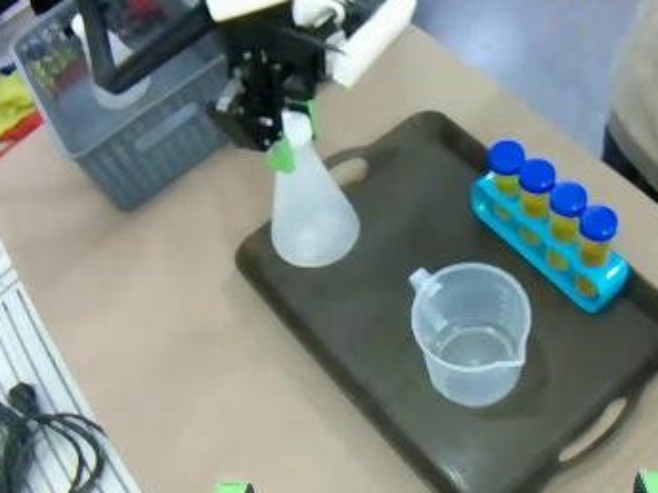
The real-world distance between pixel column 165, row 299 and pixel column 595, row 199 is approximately 48.1 cm.
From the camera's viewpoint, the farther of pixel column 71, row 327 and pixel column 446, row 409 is pixel column 71, row 327.
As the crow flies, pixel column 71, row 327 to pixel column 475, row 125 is 52.2 cm.
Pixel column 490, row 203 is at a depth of 69.2 cm.
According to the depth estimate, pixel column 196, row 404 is 68.5 cm from the camera.
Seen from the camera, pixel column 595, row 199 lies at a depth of 70.4 cm.
